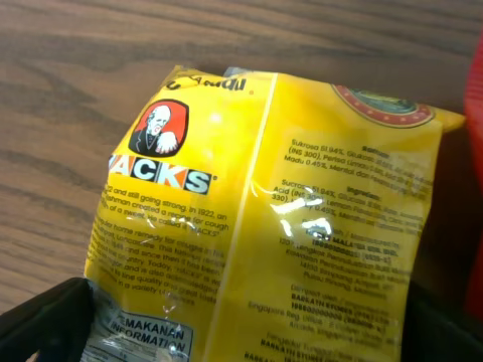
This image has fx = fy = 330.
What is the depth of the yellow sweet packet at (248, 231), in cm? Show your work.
Real size ≈ 8.3 cm
Edges: (100, 200), (412, 265)
Apparent size = √((412 − 100)² + (265 − 200)²) = 319 px
Depth = focal length × real size ÷ apparent size = 330 × 8.3 ÷ 319 = 8.6 cm
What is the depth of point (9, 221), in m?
0.14
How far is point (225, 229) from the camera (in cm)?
8.3
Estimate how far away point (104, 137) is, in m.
0.15
